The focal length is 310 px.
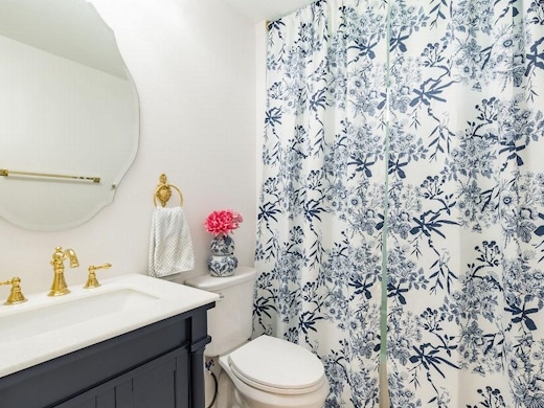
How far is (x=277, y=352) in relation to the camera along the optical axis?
58.1 inches

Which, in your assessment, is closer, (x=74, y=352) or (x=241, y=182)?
(x=74, y=352)

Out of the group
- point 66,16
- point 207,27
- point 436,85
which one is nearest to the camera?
point 66,16

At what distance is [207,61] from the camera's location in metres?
1.70

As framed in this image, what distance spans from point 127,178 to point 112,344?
0.77 meters

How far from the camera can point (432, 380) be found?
1356 millimetres

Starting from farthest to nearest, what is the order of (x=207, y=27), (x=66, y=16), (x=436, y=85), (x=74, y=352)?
1. (x=207, y=27)
2. (x=436, y=85)
3. (x=66, y=16)
4. (x=74, y=352)

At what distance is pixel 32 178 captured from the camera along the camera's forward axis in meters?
1.09

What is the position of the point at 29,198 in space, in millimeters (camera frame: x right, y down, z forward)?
(-833, -19, 1083)

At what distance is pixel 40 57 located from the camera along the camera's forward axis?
1117 mm

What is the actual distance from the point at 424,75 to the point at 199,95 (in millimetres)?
1125

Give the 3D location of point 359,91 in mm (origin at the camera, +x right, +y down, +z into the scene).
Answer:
(461, -590, 1605)

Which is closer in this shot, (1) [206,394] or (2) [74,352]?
(2) [74,352]

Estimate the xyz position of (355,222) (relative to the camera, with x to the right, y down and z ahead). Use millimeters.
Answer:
(435, 95, 1583)

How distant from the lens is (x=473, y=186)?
1336 millimetres

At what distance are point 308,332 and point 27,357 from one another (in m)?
1.35

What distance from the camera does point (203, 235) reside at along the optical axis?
1.66 meters

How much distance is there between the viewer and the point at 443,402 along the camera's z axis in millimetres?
1328

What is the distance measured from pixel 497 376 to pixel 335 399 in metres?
0.80

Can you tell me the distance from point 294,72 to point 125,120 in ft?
3.27

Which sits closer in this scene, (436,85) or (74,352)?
(74,352)

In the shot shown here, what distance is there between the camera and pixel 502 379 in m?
1.25

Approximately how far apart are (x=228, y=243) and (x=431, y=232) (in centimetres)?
99
